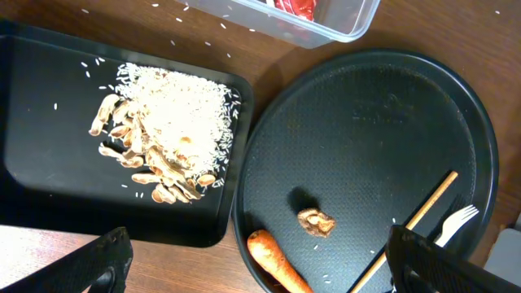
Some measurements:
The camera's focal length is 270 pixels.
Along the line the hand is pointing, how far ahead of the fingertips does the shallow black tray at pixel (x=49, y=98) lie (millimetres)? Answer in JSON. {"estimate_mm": 197}
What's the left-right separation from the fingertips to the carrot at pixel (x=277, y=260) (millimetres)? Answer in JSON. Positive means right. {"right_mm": 19}
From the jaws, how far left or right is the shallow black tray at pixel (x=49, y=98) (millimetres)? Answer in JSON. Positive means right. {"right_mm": -222}
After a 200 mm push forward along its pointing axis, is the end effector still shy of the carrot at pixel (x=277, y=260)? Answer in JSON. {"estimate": false}
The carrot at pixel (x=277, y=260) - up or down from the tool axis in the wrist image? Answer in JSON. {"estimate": "down"}
